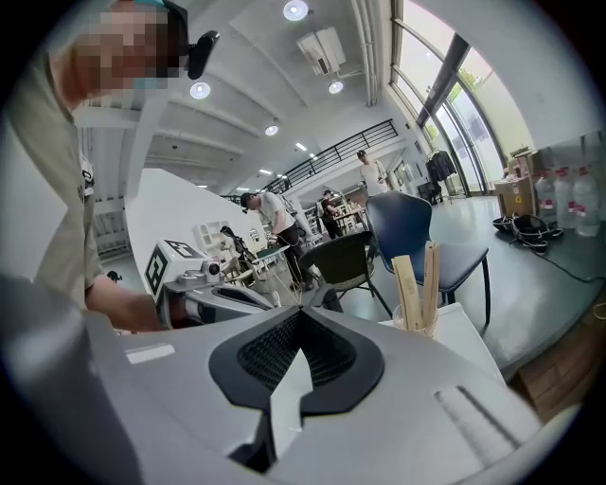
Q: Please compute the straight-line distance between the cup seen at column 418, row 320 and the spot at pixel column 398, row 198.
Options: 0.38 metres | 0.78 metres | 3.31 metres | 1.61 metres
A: 0.78 metres
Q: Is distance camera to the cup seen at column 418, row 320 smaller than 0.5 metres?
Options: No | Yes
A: Yes
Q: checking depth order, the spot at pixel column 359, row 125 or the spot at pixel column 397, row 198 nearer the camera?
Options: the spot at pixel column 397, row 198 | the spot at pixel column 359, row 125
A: the spot at pixel column 397, row 198
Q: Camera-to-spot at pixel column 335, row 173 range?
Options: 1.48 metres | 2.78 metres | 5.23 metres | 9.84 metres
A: 5.23 metres
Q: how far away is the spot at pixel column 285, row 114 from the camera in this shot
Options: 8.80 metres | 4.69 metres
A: 4.69 metres
